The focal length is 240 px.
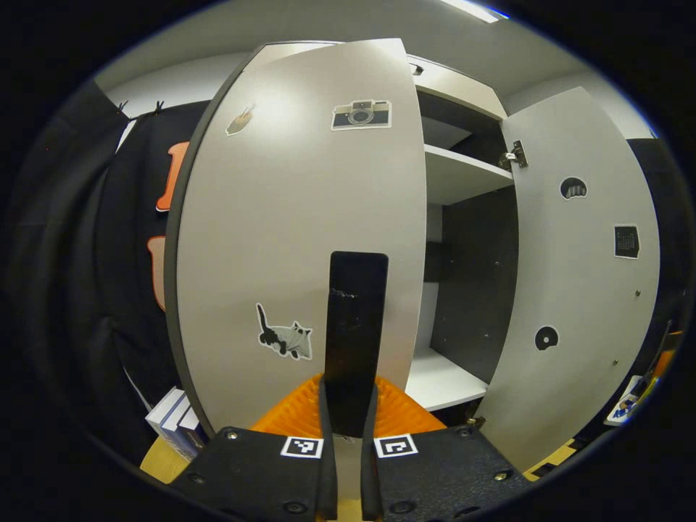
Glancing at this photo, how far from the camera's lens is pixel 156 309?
11.07 inches

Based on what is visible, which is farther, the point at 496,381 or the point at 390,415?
the point at 496,381

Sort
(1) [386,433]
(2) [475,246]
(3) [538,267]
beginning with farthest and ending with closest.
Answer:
(2) [475,246] > (3) [538,267] > (1) [386,433]

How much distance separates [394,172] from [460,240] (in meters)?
0.17

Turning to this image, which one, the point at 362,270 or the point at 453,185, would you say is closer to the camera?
the point at 362,270

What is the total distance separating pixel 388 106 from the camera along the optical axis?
0.12 m

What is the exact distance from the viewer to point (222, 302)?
5.10 inches

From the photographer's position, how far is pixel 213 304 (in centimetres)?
13.0

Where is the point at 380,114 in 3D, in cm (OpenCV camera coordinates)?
(2.1, -10.8, 12.1)

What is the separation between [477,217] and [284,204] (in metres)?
0.20

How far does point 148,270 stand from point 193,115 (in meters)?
0.34

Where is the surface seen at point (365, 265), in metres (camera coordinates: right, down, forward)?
(0.008, 0.003, 0.108)

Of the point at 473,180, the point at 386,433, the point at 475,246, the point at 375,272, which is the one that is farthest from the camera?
the point at 475,246

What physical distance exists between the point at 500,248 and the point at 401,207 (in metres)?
0.13

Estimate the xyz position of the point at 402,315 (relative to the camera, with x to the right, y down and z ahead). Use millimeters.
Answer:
(29, 34, 120)

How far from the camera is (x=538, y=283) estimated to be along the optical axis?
13.4cm

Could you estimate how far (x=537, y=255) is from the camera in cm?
13.7

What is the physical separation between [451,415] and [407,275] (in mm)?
244

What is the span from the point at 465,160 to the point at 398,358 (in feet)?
0.54

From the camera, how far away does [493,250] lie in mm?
195

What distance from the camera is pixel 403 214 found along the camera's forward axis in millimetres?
120

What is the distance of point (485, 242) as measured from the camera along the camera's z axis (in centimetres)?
20.8
